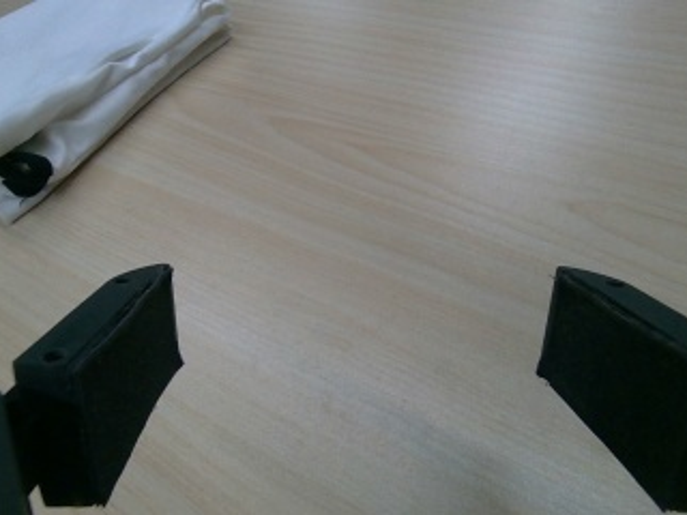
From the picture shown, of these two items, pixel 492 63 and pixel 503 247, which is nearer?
pixel 503 247

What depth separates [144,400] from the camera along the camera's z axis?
0.080m

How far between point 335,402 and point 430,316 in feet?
0.147

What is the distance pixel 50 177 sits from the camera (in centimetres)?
20.6

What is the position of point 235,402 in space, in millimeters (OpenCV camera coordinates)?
(-36, 48, 151)

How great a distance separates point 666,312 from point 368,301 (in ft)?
0.338

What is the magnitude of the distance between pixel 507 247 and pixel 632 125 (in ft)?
0.311

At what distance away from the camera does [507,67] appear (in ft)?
0.825

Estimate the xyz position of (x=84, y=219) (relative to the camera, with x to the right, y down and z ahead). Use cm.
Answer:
(-11.9, -1.7, 20.6)

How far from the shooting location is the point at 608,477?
0.133m

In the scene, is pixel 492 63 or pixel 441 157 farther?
pixel 492 63

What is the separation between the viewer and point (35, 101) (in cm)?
20.8

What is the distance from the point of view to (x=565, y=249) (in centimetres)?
17.9

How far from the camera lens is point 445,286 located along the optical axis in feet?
0.568

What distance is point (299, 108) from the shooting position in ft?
0.805

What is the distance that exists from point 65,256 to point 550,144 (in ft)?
0.718

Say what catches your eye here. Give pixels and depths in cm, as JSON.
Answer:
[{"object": "cloth", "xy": [44, 74], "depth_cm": 24.8}, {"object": "small black tag", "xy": [22, 170], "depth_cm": 20.0}]
